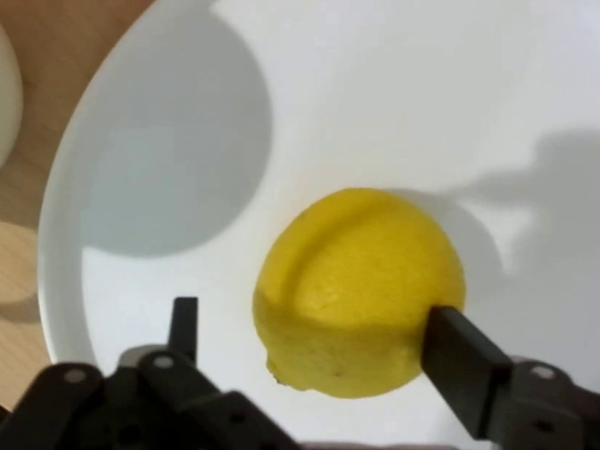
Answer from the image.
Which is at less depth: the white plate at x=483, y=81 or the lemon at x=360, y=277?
the lemon
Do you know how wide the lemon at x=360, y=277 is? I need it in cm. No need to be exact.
6 cm
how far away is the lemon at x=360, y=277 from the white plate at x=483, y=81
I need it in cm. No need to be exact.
10 cm
